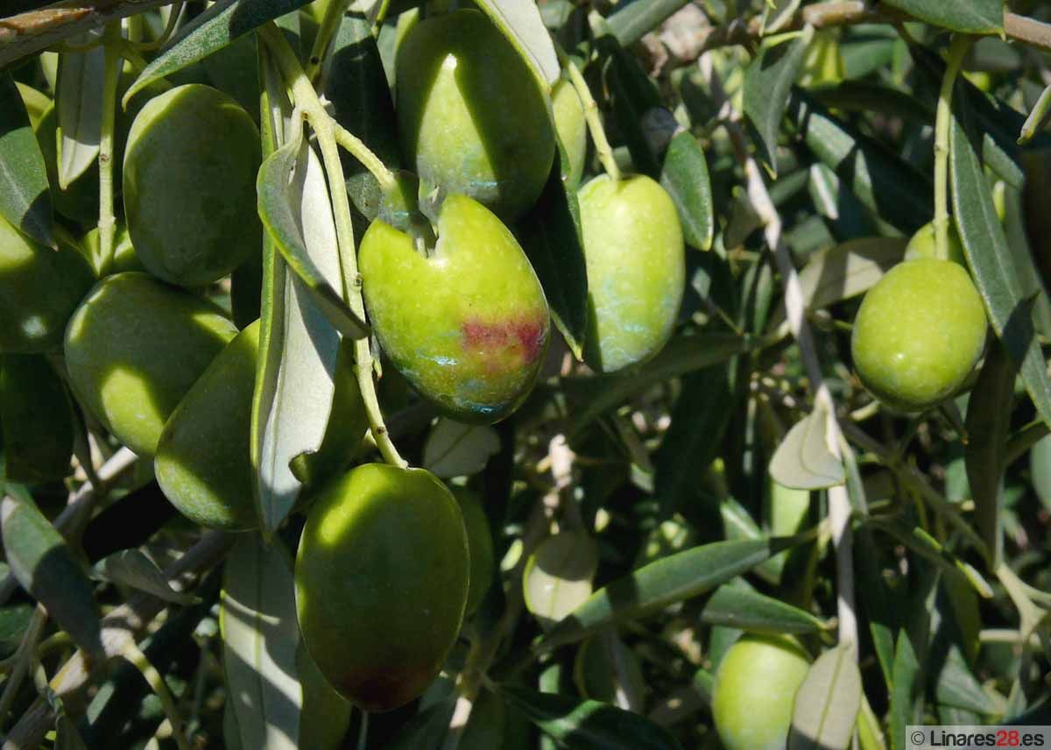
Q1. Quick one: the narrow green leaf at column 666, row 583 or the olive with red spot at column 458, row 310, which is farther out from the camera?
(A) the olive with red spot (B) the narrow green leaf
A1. B

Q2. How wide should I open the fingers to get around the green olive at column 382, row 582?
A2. 1.8 cm

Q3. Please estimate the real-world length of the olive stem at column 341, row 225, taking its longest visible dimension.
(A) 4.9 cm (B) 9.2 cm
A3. A

